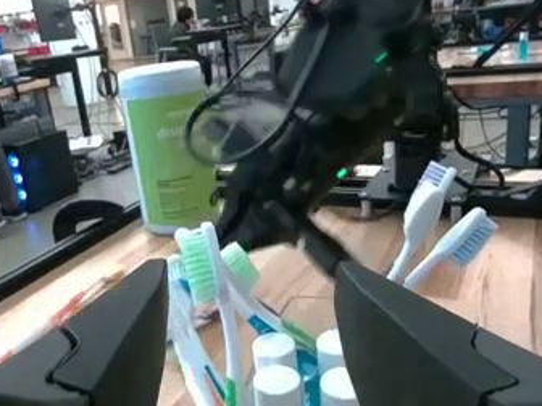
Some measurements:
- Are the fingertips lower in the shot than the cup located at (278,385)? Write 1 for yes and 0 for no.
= 0
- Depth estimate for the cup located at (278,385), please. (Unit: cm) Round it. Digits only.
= 25
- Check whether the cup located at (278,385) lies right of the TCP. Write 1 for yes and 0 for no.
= 1
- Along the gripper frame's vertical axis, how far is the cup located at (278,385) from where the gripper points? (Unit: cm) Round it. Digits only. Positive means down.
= 11
